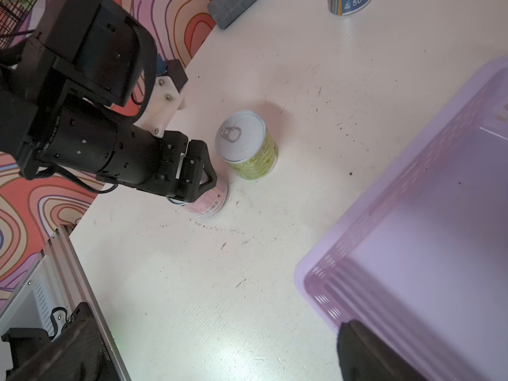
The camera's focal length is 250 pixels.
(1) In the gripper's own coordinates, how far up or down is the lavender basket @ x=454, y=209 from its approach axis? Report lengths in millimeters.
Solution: 41 millimeters down.
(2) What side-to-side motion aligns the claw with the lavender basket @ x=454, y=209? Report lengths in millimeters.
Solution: 239 millimeters right.
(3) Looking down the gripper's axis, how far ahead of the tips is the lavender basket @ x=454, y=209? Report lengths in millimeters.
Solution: About 161 millimeters.
